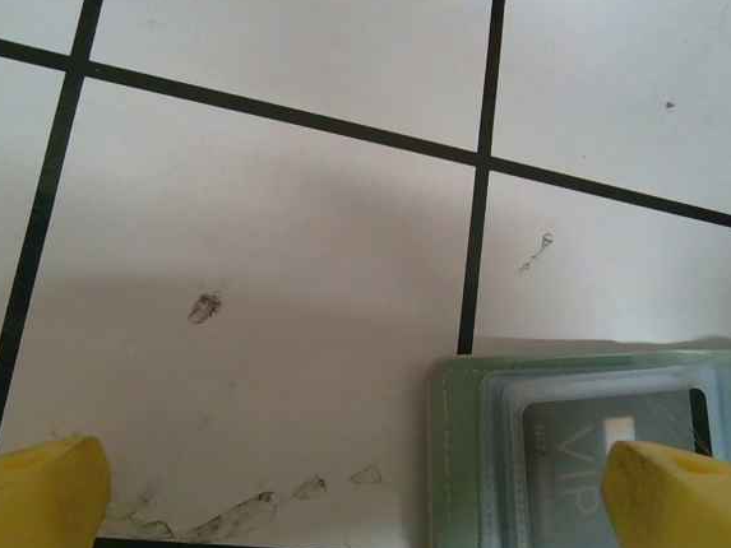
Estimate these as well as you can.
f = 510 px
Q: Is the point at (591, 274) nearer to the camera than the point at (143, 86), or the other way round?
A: Closer: the point at (143, 86)
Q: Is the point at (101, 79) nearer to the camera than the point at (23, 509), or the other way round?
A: Closer: the point at (23, 509)
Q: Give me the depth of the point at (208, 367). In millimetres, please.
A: That's 109 millimeters.
